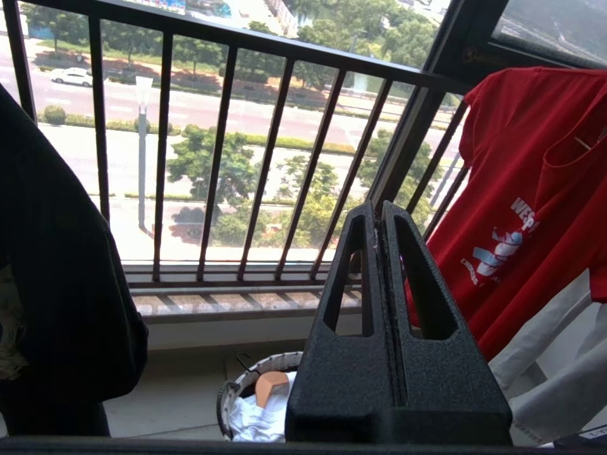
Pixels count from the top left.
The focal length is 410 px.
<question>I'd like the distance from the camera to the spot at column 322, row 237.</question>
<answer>149.8 cm</answer>
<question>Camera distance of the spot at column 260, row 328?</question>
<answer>149.4 cm</answer>
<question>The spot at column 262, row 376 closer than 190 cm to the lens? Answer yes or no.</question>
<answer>yes</answer>
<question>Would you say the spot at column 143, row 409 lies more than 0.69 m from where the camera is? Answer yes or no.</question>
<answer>yes</answer>
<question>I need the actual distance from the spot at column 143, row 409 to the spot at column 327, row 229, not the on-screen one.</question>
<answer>83.8 cm</answer>
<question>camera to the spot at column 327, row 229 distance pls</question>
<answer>146.9 cm</answer>
